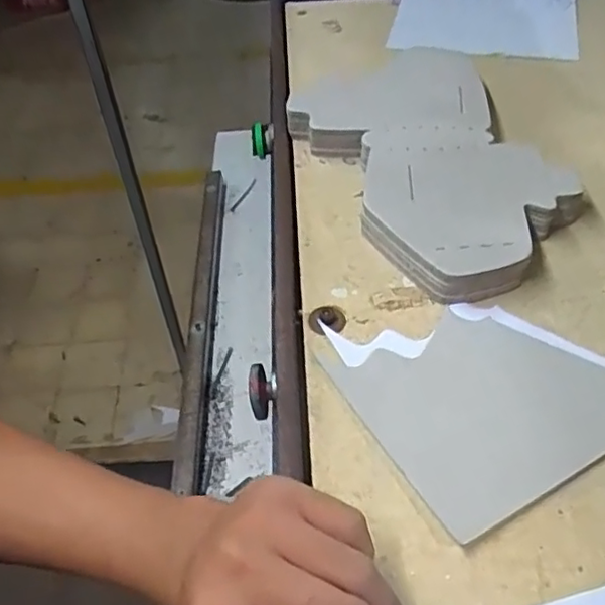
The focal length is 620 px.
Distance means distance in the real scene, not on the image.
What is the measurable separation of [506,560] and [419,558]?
0.131 ft

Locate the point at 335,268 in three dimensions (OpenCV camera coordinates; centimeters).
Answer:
(2.3, -2.3, 42.2)

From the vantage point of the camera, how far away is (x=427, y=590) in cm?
27.7

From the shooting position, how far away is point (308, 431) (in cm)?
33.3

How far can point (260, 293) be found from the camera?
88.6cm

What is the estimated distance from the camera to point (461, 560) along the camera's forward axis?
0.936 ft

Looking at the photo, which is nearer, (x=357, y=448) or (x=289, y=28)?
(x=357, y=448)

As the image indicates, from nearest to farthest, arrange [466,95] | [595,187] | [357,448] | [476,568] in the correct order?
1. [476,568]
2. [357,448]
3. [595,187]
4. [466,95]

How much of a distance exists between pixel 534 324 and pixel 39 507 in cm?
29.8

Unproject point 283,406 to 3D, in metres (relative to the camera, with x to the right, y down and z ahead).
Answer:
(-0.010, 0.057, 0.338)

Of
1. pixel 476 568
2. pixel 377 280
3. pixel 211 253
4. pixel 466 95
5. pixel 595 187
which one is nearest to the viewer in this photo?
pixel 476 568

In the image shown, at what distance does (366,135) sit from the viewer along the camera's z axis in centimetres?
48.2

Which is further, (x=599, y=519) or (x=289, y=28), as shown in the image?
(x=289, y=28)

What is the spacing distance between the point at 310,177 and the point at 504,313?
0.205 meters

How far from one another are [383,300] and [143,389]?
1944mm

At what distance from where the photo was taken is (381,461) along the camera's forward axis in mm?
319

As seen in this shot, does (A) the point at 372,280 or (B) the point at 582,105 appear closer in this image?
(A) the point at 372,280

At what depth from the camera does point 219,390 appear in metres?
0.774

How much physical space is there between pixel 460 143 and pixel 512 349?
0.183 meters

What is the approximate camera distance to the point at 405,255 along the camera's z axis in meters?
0.397

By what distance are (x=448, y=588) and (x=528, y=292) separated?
0.650 ft

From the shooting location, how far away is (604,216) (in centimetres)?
44.0

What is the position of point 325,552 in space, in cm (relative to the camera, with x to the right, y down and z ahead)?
(0.9, 9.8, 24.3)
